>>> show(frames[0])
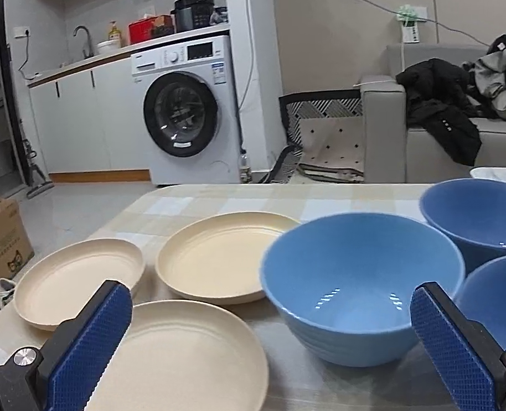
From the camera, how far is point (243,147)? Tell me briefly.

Looking through the camera, point (243,147) is about 2.06 meters away.

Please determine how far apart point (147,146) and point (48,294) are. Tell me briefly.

From point (147,146) to point (48,294) it is 1.92 meters.

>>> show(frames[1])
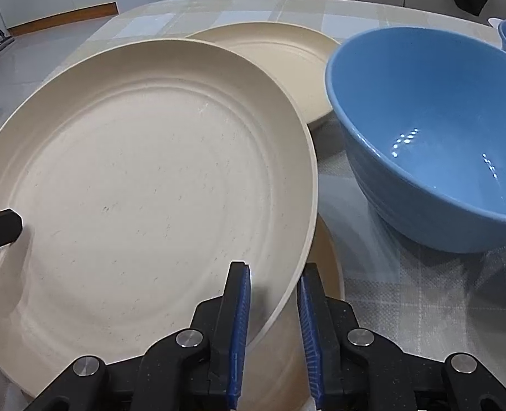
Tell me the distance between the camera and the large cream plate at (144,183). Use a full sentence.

The distance between the lens and the large cream plate at (144,183) is 0.17 meters.

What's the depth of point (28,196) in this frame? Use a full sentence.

From the look of it, point (28,196) is 0.18 meters from the camera.

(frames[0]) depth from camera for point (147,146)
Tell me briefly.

Point (147,146) appears at a camera distance of 2.22 meters.

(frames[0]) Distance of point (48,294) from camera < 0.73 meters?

Yes

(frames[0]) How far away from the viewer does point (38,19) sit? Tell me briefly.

Measured from the camera, point (38,19) is 2.42 meters away.

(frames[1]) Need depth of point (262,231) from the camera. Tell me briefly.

Measured from the camera, point (262,231) is 0.15 meters away.

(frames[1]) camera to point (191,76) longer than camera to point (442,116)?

No

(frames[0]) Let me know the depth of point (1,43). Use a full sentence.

Relative to the camera, point (1,43) sits at a depth of 2.19 meters.

